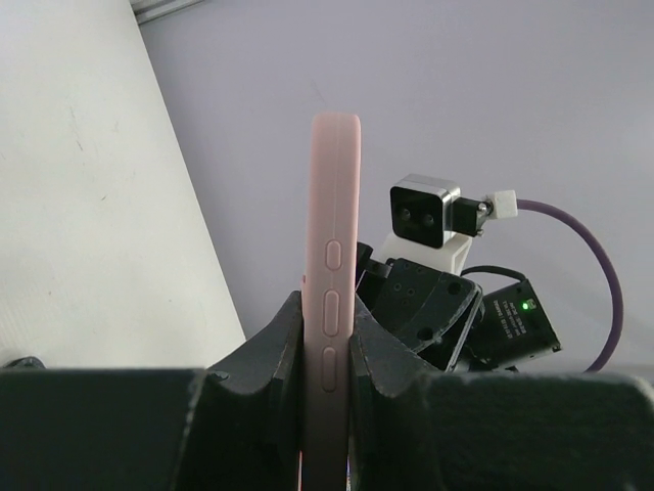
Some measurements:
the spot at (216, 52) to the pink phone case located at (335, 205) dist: 0.812 m.
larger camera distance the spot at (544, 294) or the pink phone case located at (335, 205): The spot at (544, 294).
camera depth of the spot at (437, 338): 0.222 m.
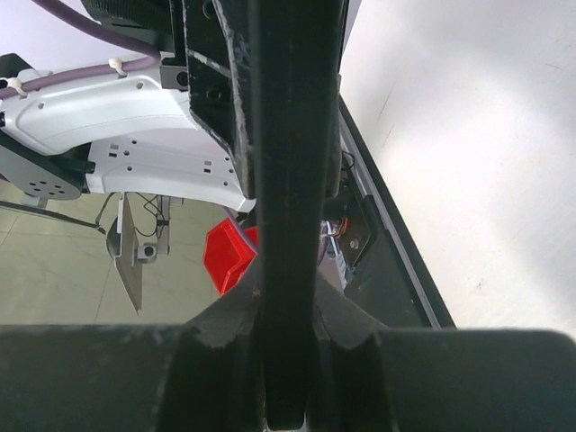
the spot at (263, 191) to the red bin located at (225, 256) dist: 0.807 m.
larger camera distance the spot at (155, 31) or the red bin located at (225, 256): The red bin located at (225, 256).
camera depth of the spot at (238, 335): 0.068 m.
